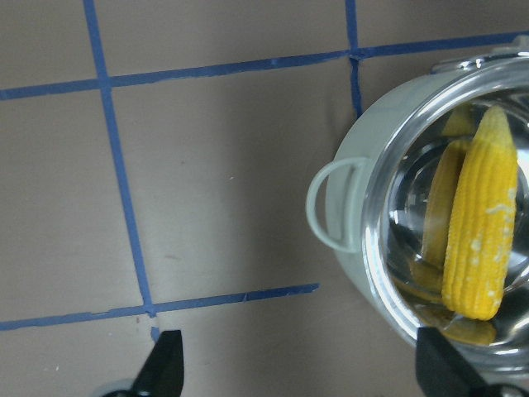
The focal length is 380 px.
Aiming the tool tip at the corn at pixel (482,218) without moving forward requires 171 millimeters right and 24 millimeters up.
Measured along the approach axis, the fingertips are short of the corn at pixel (482,218) by 168 millimeters.
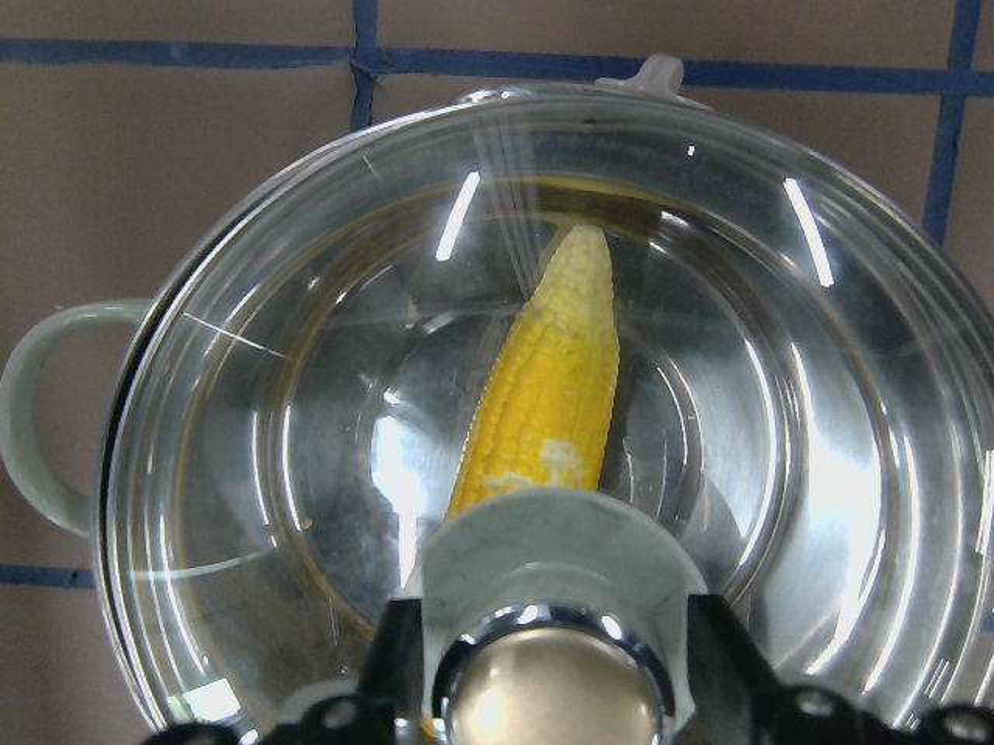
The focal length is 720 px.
Aiming the tool tip at the lid without moving forward requires 95 millimeters right and 30 millimeters up.
Measured along the approach axis, the fingertips are short of the corn by 72 millimeters.
